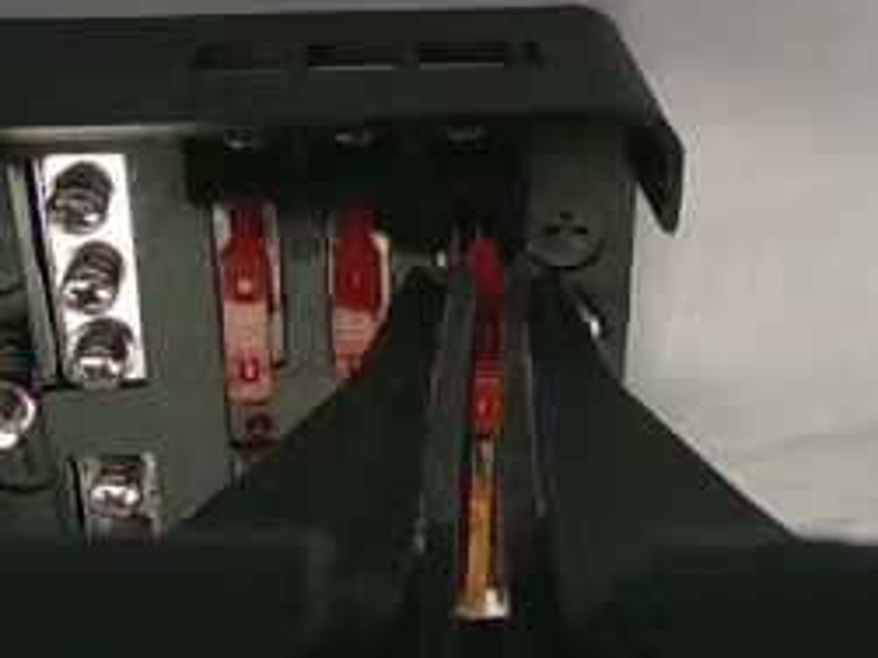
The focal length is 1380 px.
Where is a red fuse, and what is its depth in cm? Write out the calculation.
Position in the image: (243, 264)
Edge pixels: (244, 208), (244, 400)
Size in the image = 400 - 208 = 192 px
True size ≈ 2.3 cm
Distance from the camera = focal length * true size / size in the image = 1380 * 2.3 / 192 = 16.5 cm
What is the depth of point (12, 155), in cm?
14.7
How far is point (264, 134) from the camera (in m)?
0.144
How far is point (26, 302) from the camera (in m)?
0.163
